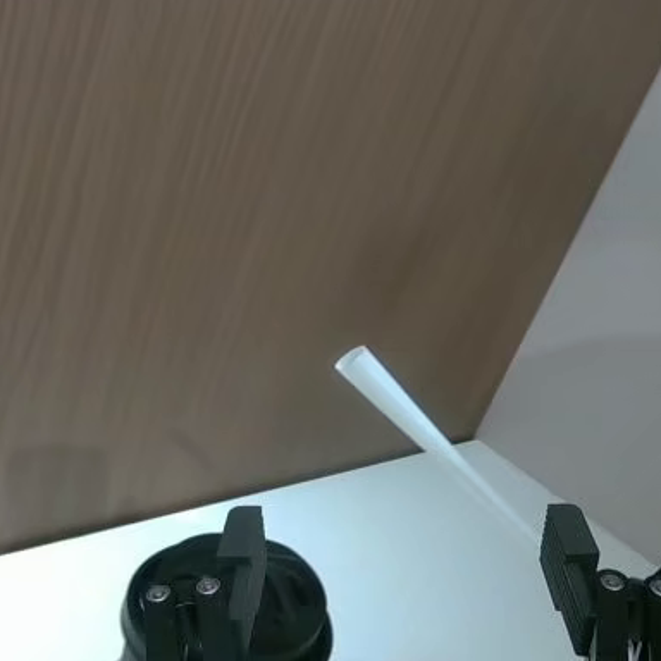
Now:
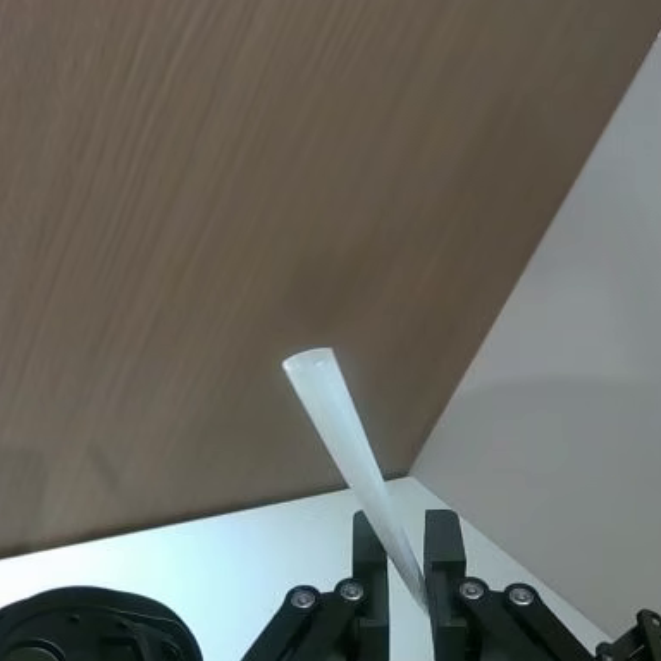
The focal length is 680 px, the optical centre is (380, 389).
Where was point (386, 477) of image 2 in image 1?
[453, 441]
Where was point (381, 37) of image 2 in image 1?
[434, 32]
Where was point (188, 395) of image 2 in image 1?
[277, 372]
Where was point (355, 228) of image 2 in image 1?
[417, 209]
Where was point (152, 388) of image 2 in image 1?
[246, 368]
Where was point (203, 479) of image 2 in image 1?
[292, 449]
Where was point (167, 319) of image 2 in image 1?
[258, 305]
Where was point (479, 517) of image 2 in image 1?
[545, 475]
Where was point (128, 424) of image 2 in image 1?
[227, 401]
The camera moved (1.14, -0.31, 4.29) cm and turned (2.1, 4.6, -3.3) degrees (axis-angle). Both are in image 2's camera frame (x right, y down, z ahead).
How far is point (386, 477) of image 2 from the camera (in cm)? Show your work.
Same point in image 1: (453, 441)
Lens distortion: small
Corrected for the turn = (453, 441) rotated by (-2.1, -4.6, 3.3) degrees = (394, 468)
Shift in y = 468 - 477 = -9 px, too small to triangulate
Depth ~ 76.5 cm
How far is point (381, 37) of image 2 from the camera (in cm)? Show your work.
Same point in image 1: (434, 32)
Lens distortion: small
Corrected for the turn = (434, 32) rotated by (-2.1, -4.6, 3.3) degrees = (398, 67)
Shift in y = 67 - 37 = 30 px
Pixels from centre = 67 - 389 = -322 px
Depth = (focal length * move down - pixels from centre * move ahead) / shift = (680 * (-0.31) - (-322) * 4.29) / 30 = (-210.8 - (-1381.38)) / 30 = 1170.58 / 30 = 39.0 cm
